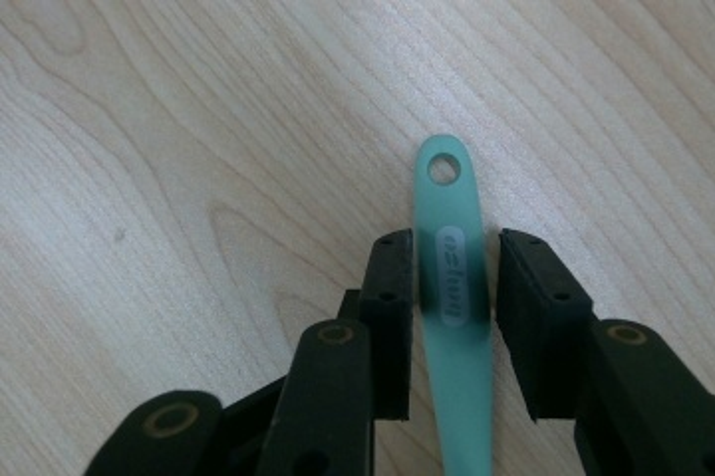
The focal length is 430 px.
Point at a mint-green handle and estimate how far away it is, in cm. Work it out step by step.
Position in the image: (447, 221)
Opposite edges: (421, 308), (486, 303)
Size in the image = √((486 − 421)² + (308 − 303)²) = 65 px
Real size ≈ 1.4 cm
Depth = focal length × real size / size in the image = 430 × 1.4 / 65 = 9.3 cm
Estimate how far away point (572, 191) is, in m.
0.113
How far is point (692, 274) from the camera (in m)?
0.114
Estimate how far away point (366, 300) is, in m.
0.070
